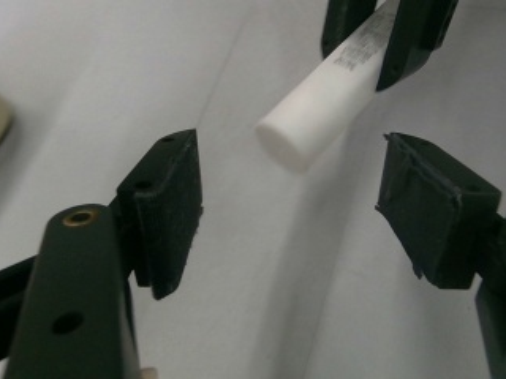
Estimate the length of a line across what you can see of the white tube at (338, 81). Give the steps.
Real size ≈ 2.2 cm
Edges: (321, 65), (363, 106)
Size in pixels = sqrt((363 - 321)^2 + (106 - 65)^2) = 59 px
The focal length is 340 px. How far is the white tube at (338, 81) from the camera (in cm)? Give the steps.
Distance from the camera = focal length * real size / size in pixels = 340 * 2.2 / 59 = 12.7 cm
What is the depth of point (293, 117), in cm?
11.8
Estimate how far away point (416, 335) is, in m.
0.138
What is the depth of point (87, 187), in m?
0.192
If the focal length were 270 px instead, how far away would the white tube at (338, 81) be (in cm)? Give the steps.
Distance from the camera = focal length * real size / size in pixels = 270 * 2.2 / 59 = 10.1 cm
